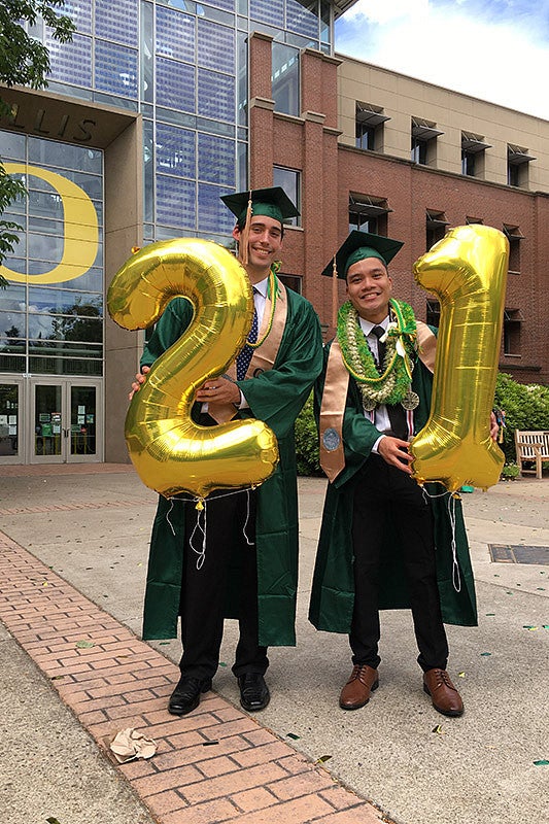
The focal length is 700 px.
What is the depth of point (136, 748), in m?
2.631
